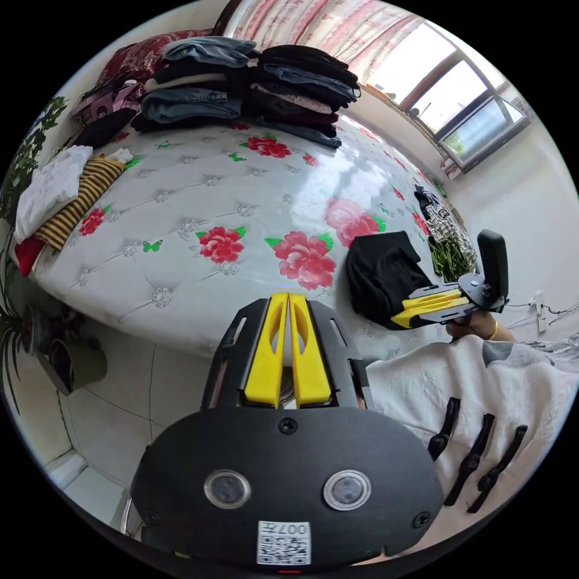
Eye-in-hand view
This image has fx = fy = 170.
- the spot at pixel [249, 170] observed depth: 36.1 cm
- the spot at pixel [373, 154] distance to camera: 74.4 cm
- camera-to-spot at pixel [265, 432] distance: 4.4 cm
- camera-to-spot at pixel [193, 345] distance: 22.5 cm
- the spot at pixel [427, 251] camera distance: 58.0 cm
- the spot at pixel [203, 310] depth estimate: 23.8 cm
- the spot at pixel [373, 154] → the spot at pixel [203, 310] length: 118.1 cm
